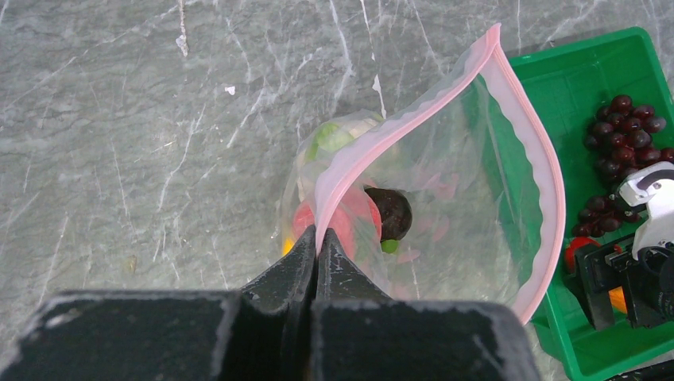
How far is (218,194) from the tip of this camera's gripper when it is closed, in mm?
275

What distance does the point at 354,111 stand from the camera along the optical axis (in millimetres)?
423

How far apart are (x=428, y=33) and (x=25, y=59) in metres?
0.474

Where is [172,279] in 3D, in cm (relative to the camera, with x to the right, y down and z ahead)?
(-18.0, 9.6, 37.7)

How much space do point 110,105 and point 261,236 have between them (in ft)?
0.741

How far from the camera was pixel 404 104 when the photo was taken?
1.419ft

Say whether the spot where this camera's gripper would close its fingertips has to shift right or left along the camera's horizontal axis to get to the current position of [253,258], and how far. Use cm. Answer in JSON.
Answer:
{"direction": "left", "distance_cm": 8.8}

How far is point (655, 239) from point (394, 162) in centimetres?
25.4

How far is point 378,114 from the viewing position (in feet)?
1.399

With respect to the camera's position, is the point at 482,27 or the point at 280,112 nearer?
the point at 280,112

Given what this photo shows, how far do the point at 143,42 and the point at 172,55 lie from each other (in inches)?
1.40

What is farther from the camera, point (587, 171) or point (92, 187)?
point (587, 171)

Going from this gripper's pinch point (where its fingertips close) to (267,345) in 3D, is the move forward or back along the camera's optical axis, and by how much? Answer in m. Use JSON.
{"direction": "back", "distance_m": 0.101}

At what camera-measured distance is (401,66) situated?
1.436 ft

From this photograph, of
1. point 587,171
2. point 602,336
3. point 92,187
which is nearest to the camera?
point 92,187

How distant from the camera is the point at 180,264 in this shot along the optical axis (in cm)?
37.9

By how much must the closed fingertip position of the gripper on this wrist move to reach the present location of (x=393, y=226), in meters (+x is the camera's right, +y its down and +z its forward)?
(0.070, 0.020, 0.232)

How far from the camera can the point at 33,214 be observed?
363 mm

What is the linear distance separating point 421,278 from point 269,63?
0.320 m

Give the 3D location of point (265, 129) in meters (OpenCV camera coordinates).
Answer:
(-0.083, -0.075, 0.406)

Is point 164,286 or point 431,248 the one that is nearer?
point 164,286

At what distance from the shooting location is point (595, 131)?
1.436ft

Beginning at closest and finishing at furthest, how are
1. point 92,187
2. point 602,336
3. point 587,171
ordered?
1. point 92,187
2. point 602,336
3. point 587,171

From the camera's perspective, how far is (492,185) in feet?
1.441

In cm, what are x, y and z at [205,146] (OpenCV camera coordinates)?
(-15.1, -5.3, 39.4)

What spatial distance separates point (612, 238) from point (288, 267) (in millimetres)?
526

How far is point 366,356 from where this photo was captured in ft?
0.100
